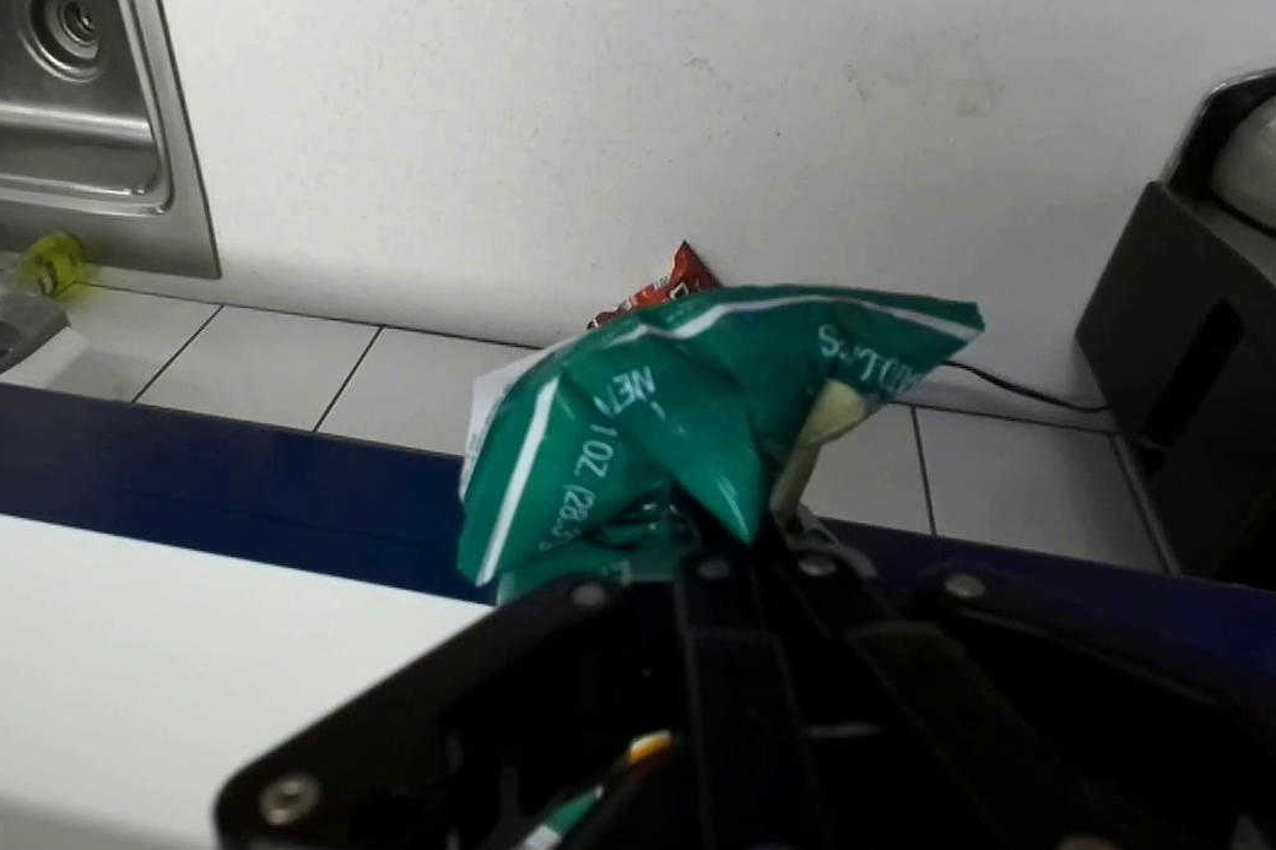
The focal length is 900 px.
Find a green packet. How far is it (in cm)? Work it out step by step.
Location: (660, 406)
Endpoints: (673, 300), (751, 538)
Span in the image = sqrt((751 - 673)^2 + (538 - 300)^2) = 250 px
Physical span: about 4.0 cm
Depth = focal length * physical span / span in the image = 900 * 4.0 / 250 = 14.4 cm
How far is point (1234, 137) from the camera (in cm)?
71.5
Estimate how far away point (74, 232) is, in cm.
102.6
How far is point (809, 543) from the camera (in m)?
0.134
